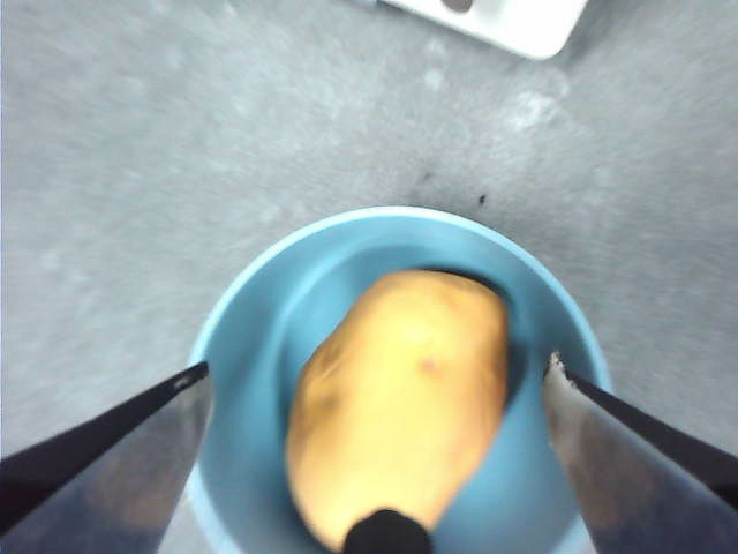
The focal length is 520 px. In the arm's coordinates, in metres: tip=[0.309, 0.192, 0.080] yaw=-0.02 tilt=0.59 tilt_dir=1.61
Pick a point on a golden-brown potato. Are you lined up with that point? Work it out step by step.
Golden-brown potato: pixel (405, 391)
Where the gripper would land: (379, 377)
Gap right in the picture ≈ 0.007 m
Gap up in the picture ≈ -0.004 m
Picture right, in the arm's axes = (cos(yaw), sin(yaw)) = (cos(-0.02), sin(-0.02)) = (1.000, -0.020)
Picture up, in the arm's axes = (-sin(yaw), cos(yaw)) = (0.020, 1.000)
Move = gap right * picture right + gap up * picture up = 0.007 * (1.000, -0.020) + (-0.004) * (0.020, 1.000) = (0.007, -0.004) m
Target = tip + move = (0.309, 0.192) + (0.007, -0.004) = (0.316, 0.188) m
Length of the move = sqrt(0.007^2 + (-0.004)^2) = 0.008 m
Lined up (within 0.02 m)? 0.008 < 0.02, so yes
